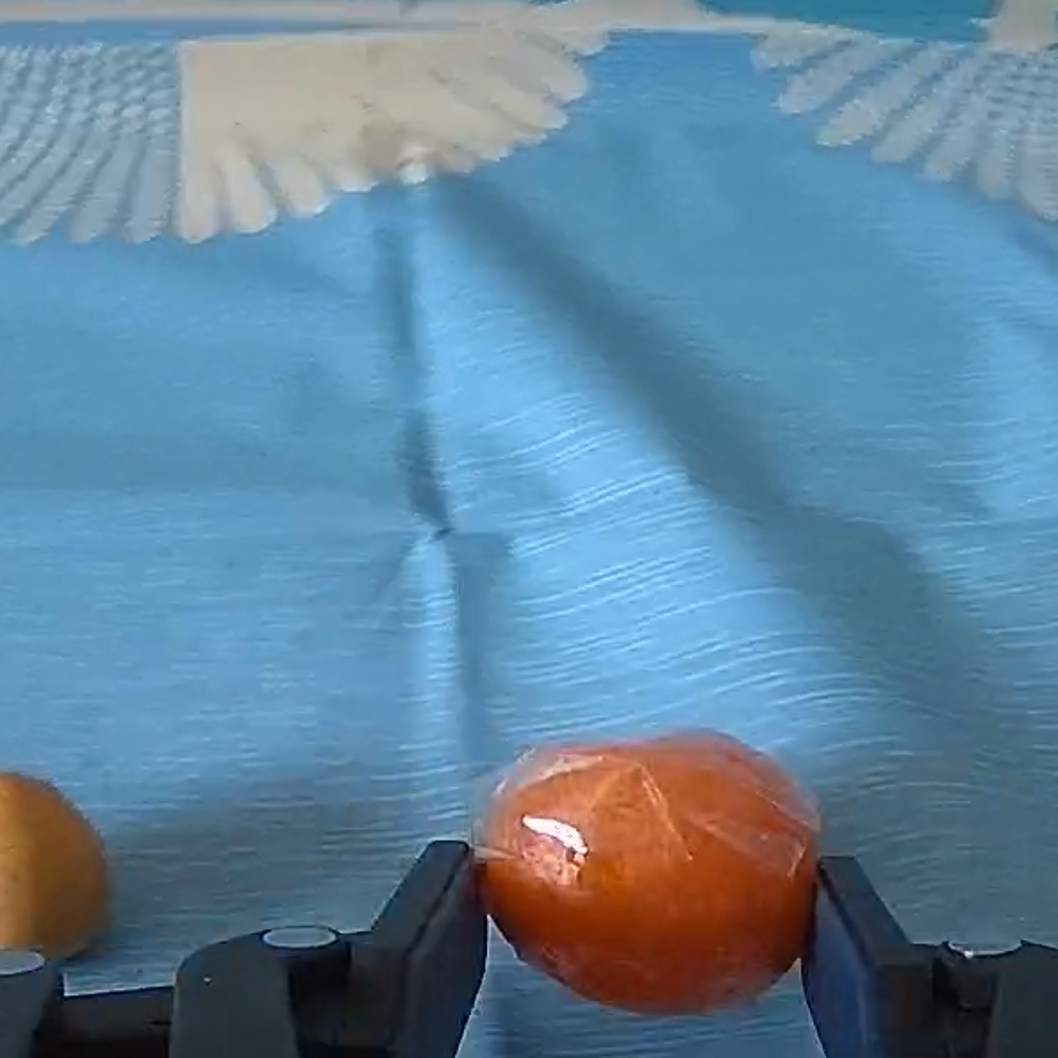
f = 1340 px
Query: Determine the physical width of the plastic-wrapped orange at x=652, y=875.
Result: 3.2 centimetres
